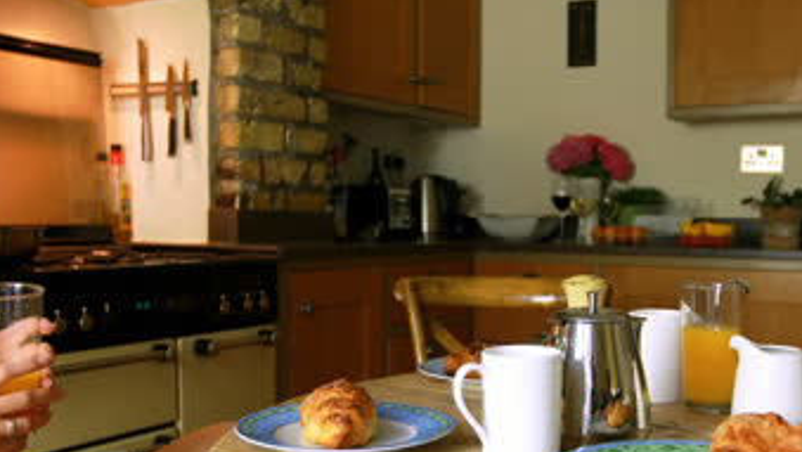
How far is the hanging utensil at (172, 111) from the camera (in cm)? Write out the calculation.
Edge pixels: (171, 65), (171, 157)
Actual span: about 29.3 cm
Span in pixels = 157 - 65 = 92 px
Focal length: about 870 px
Distance from the camera = focal length * actual span / span in pixels = 870 * 29.3 / 92 = 277.1 cm
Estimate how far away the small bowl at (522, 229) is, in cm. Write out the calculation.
Edge pixels: (479, 226), (558, 228)
Actual span: about 33.7 cm
Span in pixels = sqrt((558 - 479)^2 + (228 - 226)^2) = 79 px
Distance from the camera = focal length * actual span / span in pixels = 870 * 33.7 / 79 = 371.1 cm
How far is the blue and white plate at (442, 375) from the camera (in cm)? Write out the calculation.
Edge pixels: (418, 367), (480, 383)
Actual span: about 9.8 cm
Span in pixels = sqrt((480 - 418)^2 + (383 - 367)^2) = 64 px
Distance from the camera = focal length * actual span / span in pixels = 870 * 9.8 / 64 = 133.2 cm
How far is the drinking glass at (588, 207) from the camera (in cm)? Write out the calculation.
Edge pixels: (586, 177), (588, 245)
Actual span: about 28.4 cm
Span in pixels = sqrt((588 - 586)^2 + (245 - 177)^2) = 68 px
Distance from the camera = focal length * actual span / span in pixels = 870 * 28.4 / 68 = 363.4 cm
